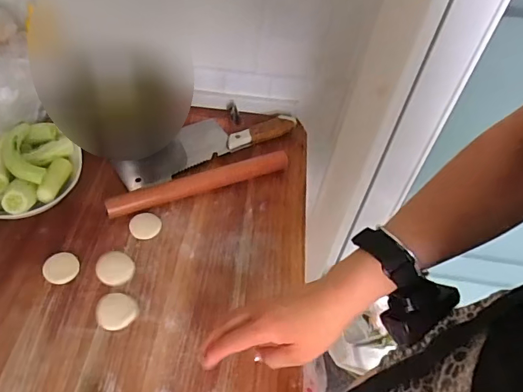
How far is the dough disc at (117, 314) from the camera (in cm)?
53.2
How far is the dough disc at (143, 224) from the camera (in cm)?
61.9
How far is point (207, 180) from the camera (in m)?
0.652
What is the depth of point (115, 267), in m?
0.567
